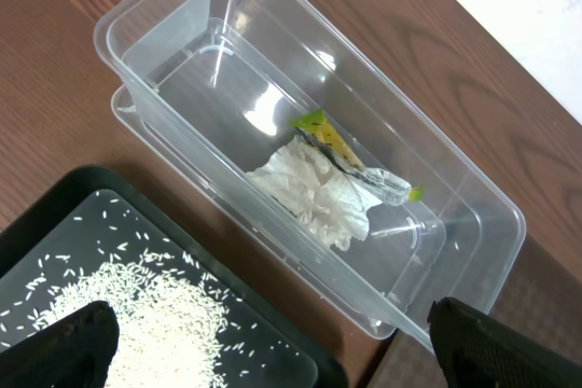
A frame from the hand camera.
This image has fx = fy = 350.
Please report the distance between the lens and the yellow-green wrapper. [inches] I'd estimate 12.5 in.
Distance from the end of the fingers to the white tissue, please. [inches] It measures 8.2 in.
Left or right: where is the yellow-green wrapper relative to the jaws? Hmm, right.
